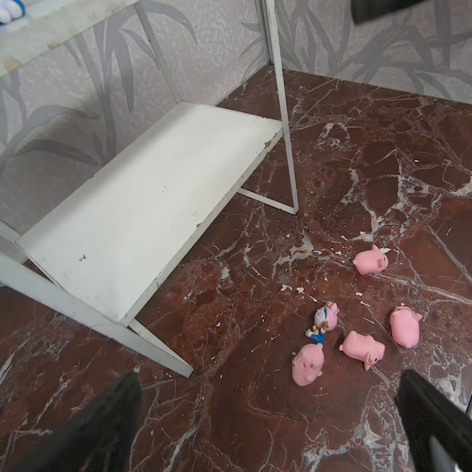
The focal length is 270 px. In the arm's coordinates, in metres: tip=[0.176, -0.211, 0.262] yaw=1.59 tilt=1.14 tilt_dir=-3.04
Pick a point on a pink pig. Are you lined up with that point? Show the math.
Pink pig: at (358, 346)
Going straight down, the gripper lands at: (308, 434)
Error right in the picture ≈ 0.067 m
Error up in the picture ≈ 0.076 m
Picture right, in the arm's axes = (cos(yaw), sin(yaw)) = (cos(1.59), sin(1.59)) = (-0.019, 1.000)
Picture up, in the arm's axes = (-sin(yaw), cos(yaw)) = (-1.000, -0.019)
Move = error right × picture right + error up × picture up = 0.067 × (-0.019, 1.000) + 0.076 × (-1.000, -0.019) = (-0.077, 0.066) m
Target = tip + move = (0.176, -0.211) + (-0.077, 0.066) = (0.099, -0.145) m
Distance to move = √((-0.077)² + 0.066²) = 0.101 m
Lined up (within 0.02 m)? 0.101 ≥ 0.02, so no
